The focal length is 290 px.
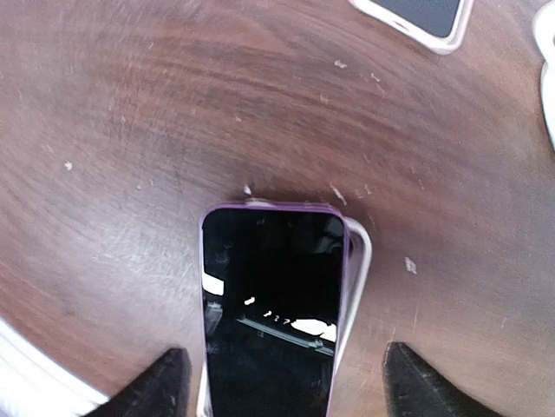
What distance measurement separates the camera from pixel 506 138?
158 millimetres

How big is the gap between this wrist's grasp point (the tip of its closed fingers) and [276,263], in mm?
54

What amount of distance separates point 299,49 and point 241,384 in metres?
0.19

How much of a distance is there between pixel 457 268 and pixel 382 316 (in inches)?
2.25

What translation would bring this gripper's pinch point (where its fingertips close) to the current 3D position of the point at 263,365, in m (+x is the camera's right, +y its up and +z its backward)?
(-0.012, -0.030, -0.050)

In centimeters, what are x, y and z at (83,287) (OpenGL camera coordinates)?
(-13.2, -5.3, -16.0)

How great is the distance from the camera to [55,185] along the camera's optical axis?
15.8 cm

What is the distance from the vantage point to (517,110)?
0.515 feet

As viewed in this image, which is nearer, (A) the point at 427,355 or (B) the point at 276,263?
(B) the point at 276,263

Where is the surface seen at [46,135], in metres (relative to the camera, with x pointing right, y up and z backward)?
(-0.165, 0.050, -0.156)

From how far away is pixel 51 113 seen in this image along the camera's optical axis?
0.511 ft

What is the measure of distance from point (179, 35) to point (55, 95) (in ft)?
0.33

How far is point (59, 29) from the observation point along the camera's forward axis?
0.15 meters

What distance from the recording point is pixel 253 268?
5.46 inches

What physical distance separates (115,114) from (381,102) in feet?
0.53

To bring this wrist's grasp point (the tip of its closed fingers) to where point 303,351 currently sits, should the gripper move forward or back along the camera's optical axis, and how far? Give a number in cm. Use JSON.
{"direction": "forward", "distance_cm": 4.9}

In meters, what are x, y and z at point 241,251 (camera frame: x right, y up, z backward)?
(-0.019, -0.021, -0.138)

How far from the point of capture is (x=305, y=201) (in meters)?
0.16

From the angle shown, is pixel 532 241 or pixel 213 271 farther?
pixel 532 241

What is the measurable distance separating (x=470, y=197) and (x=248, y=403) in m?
0.18

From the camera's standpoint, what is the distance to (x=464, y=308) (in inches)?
6.35

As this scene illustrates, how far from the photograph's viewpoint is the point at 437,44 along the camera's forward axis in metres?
0.15

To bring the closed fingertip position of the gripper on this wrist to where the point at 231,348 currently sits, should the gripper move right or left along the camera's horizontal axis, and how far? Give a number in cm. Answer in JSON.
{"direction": "left", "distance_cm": 2.8}

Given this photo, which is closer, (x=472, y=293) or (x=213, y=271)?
(x=213, y=271)

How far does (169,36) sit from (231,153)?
3.50 inches
